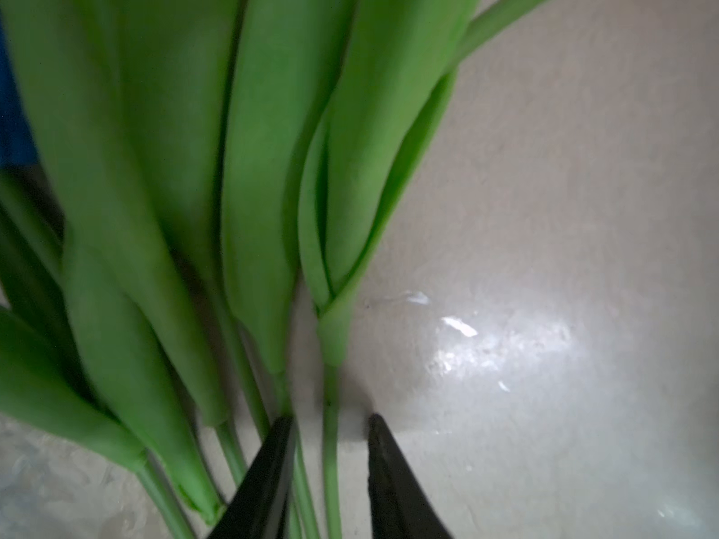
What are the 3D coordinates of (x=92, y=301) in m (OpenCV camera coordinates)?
(-0.066, 0.007, 0.068)

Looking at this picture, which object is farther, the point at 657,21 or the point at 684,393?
the point at 684,393

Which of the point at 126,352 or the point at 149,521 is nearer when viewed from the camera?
the point at 126,352

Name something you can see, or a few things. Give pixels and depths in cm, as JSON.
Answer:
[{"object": "leaves", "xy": [259, 187], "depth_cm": 6.5}]

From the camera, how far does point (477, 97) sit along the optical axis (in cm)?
7.3

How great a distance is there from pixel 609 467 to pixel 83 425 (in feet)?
0.523

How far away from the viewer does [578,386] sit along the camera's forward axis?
0.316 feet

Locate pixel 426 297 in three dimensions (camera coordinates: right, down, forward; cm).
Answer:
(1.8, 0.7, 8.8)

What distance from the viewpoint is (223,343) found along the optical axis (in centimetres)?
8.9

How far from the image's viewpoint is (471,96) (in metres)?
0.073

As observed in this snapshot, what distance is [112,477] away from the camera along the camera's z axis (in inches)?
4.23

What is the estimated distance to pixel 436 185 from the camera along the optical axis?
7.9cm

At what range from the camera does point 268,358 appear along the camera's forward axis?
8.3 cm

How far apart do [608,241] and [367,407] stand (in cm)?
7.8

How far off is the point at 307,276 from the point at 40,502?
0.489 ft

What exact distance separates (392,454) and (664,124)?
9.6cm

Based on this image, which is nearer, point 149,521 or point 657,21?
point 657,21

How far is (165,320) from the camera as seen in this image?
0.230 feet
